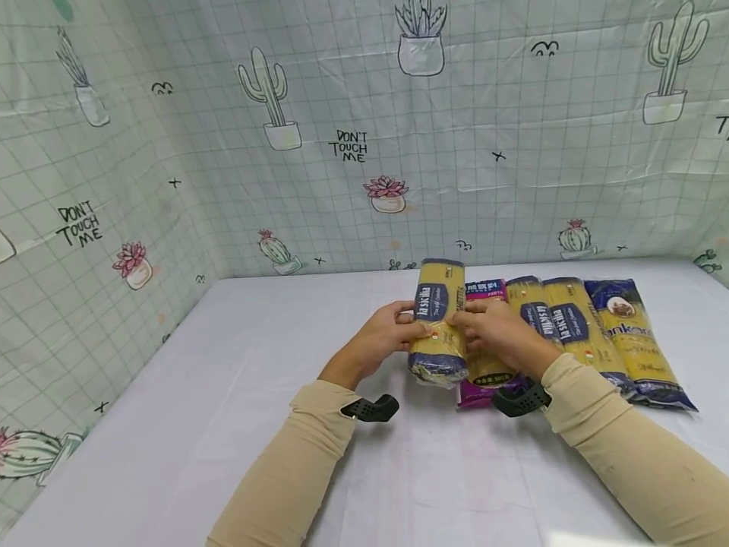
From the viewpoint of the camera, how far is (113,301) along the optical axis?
54.7 centimetres

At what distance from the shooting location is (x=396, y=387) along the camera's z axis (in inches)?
20.98

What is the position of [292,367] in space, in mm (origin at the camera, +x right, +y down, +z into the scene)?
(-115, 170, 605)

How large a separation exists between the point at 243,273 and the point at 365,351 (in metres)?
0.502

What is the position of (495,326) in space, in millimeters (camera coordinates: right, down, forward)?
(162, 72, 446)

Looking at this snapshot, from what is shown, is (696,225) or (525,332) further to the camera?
(696,225)

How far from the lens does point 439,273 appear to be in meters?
0.606

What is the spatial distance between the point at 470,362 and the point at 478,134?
0.410 m

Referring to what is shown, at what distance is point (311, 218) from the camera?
75.3 cm

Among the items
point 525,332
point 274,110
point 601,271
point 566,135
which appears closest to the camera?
point 525,332

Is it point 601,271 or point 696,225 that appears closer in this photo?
point 696,225

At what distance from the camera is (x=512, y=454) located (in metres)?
0.423

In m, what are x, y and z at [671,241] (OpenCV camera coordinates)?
(0.584, -0.067, 0.673)

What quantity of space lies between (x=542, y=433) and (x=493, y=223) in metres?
0.421

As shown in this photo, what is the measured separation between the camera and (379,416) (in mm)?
434

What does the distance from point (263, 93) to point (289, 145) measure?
9.2 centimetres

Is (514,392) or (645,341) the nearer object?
(514,392)

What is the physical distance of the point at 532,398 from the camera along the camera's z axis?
0.403 m

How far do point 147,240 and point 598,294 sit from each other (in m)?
0.760

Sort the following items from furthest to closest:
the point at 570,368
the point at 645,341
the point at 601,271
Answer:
1. the point at 601,271
2. the point at 645,341
3. the point at 570,368

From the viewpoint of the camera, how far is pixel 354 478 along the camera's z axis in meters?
0.425

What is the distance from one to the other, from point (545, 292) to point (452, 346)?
0.269 metres

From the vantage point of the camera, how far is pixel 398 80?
1.875ft
